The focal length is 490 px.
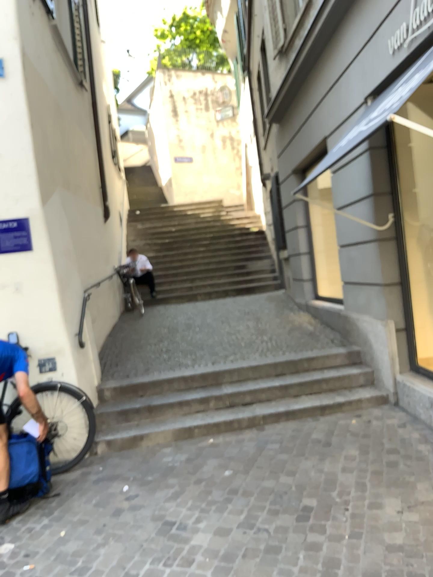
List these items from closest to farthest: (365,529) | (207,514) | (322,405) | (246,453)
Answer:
1. (365,529)
2. (207,514)
3. (246,453)
4. (322,405)

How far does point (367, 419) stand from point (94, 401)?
245 centimetres

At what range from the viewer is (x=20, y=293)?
403cm

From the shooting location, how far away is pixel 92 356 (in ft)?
15.7

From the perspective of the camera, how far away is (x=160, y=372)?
4867 millimetres

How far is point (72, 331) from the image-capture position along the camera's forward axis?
436cm

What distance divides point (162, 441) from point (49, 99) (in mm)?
3426

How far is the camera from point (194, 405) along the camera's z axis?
4.53 meters

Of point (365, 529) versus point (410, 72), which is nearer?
point (365, 529)

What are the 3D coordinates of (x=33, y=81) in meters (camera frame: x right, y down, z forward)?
(-1.66, -1.86, 4.43)

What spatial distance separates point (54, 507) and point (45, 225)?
7.13 ft

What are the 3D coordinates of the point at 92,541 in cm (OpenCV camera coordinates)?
(-72, 147, 283)

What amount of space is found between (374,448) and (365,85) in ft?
9.49

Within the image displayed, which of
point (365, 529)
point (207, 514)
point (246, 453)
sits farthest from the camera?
point (246, 453)

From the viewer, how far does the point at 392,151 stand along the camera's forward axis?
429cm

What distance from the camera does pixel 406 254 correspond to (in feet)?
13.9

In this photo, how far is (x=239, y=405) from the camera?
4.55 metres

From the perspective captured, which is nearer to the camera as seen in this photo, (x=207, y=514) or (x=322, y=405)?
(x=207, y=514)

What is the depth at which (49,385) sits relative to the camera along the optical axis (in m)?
4.03

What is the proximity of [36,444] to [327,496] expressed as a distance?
1976 millimetres

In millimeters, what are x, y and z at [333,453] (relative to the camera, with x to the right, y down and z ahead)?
(847, 1210, 3568)

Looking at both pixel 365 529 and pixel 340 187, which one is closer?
pixel 365 529

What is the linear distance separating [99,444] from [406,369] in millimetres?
2714
